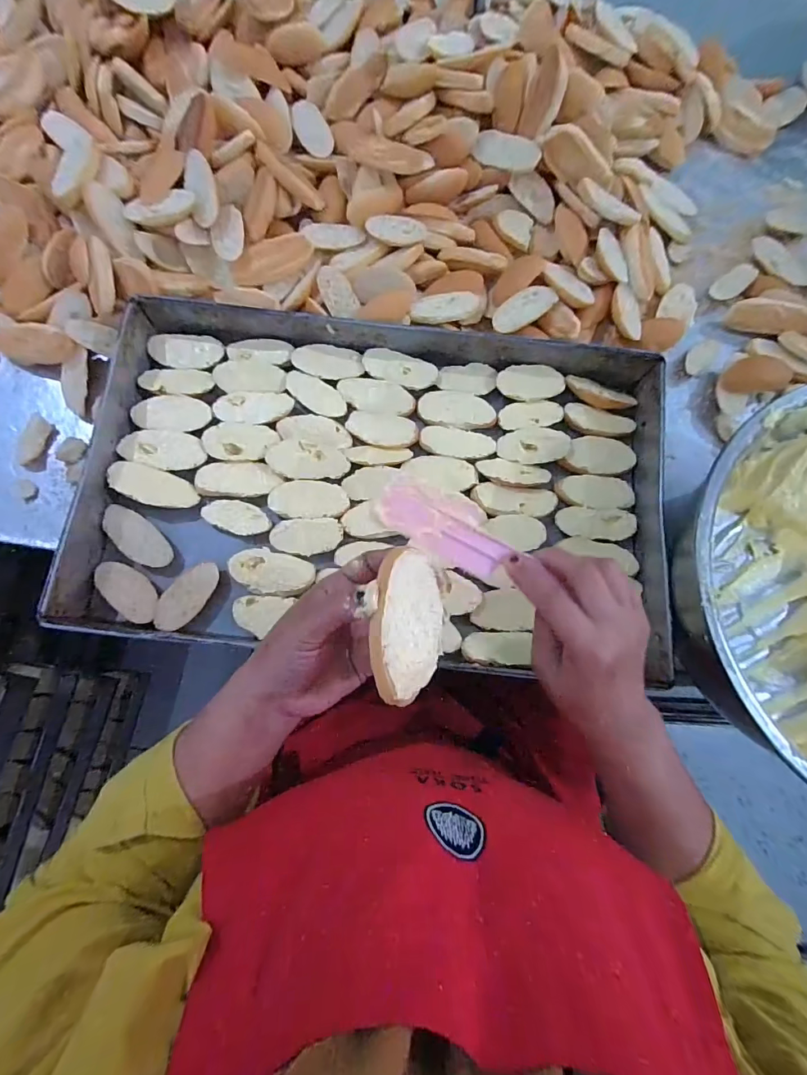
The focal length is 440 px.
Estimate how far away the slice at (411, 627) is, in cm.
26.3
